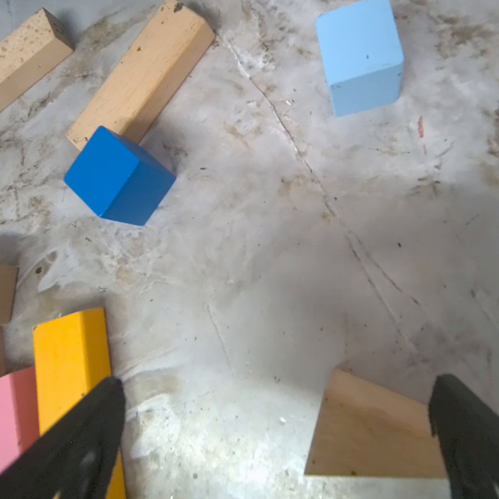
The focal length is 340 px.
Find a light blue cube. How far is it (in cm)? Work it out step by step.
Pixel: (362, 53)
Endpoints: (323, 64), (400, 45)
Size in pixels = √((400 - 323)² + (64 - 45)²) = 79 px
True size ≈ 2.9 cm
Depth = focal length · true size / size in pixels = 340 · 2.9 / 79 = 12.5 cm
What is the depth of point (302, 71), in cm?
16.8
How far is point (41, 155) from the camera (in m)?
0.199
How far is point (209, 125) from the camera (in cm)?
17.5
